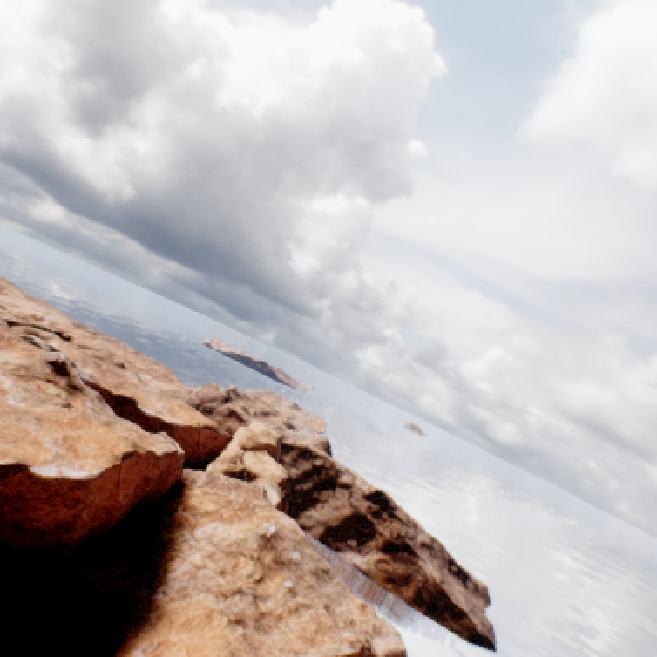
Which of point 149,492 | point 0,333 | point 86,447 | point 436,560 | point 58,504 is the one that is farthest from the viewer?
point 436,560

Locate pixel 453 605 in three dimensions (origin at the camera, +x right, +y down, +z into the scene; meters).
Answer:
(14.68, 34.17, 72.89)

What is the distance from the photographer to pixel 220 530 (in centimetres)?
5096

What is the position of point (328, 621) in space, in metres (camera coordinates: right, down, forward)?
(-0.39, 21.58, 42.25)

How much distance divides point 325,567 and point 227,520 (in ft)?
33.9

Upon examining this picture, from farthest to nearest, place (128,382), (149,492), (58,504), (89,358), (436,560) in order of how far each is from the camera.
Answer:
(436,560) → (128,382) → (89,358) → (149,492) → (58,504)

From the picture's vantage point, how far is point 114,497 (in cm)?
3947

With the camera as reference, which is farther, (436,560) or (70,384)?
(436,560)

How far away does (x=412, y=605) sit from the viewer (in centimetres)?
7268

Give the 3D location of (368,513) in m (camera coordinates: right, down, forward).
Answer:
(4.78, 25.46, 79.24)

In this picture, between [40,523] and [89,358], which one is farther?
[89,358]

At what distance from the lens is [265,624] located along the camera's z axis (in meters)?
40.3

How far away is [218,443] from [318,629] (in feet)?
115

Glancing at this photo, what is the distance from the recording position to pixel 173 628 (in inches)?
1413

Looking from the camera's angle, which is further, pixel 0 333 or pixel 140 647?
pixel 0 333

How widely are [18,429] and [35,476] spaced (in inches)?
242

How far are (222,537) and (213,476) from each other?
996cm

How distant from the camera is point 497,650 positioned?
7332 centimetres

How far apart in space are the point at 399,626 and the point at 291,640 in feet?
101

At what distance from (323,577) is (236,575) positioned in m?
7.68

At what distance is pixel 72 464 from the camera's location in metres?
35.3

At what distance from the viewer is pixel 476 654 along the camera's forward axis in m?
69.0

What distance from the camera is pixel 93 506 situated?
121ft
